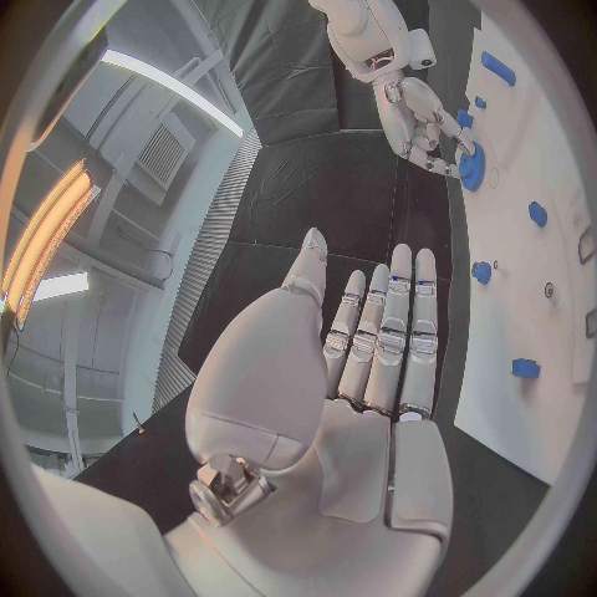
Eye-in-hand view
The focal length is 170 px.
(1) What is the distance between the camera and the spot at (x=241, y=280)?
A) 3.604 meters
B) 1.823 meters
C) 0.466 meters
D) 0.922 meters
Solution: D) 0.922 meters
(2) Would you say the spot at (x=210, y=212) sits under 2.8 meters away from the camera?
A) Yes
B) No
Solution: A) Yes
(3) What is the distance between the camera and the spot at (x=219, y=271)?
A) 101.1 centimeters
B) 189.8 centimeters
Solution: A) 101.1 centimeters
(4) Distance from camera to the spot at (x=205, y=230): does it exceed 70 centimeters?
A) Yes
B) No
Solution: A) Yes
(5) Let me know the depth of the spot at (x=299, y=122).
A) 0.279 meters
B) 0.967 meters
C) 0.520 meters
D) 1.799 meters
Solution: B) 0.967 meters
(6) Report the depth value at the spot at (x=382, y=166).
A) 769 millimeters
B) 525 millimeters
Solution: A) 769 millimeters
